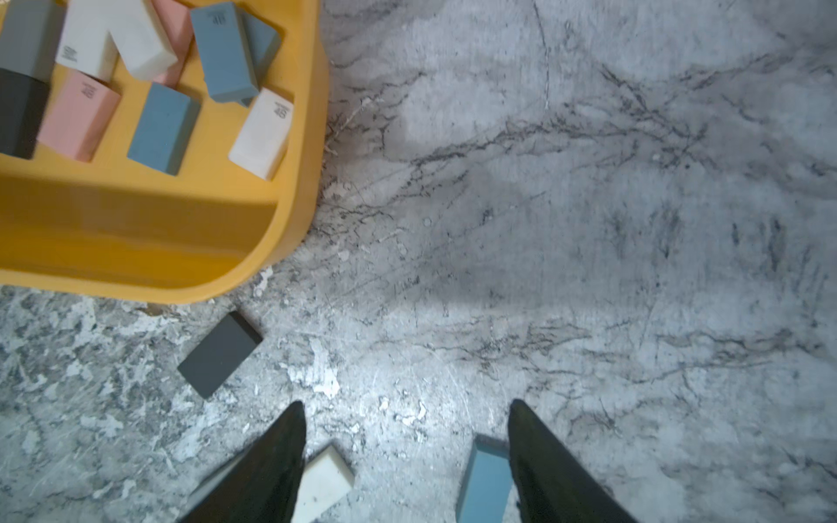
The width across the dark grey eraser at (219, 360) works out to 2.6 cm.
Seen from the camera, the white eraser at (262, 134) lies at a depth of 17.0 cm.
